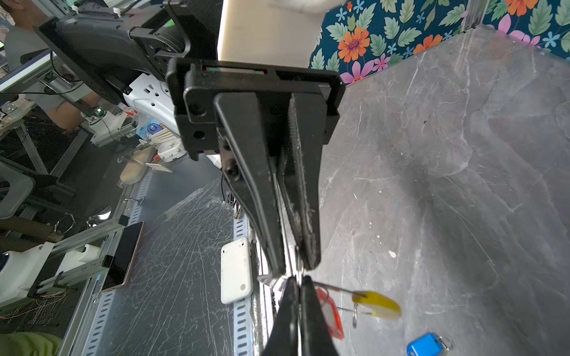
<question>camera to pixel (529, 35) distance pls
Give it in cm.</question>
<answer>51.9 centimetres</answer>
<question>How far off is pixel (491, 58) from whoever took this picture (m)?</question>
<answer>0.523 metres</answer>
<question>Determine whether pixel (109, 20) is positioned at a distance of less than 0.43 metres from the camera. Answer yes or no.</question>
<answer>Yes</answer>
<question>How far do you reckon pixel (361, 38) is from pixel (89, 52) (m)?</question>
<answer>0.647 metres</answer>
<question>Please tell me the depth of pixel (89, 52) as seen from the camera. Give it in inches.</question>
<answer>9.2 inches</answer>
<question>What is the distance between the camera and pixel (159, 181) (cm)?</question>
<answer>68.8 centimetres</answer>
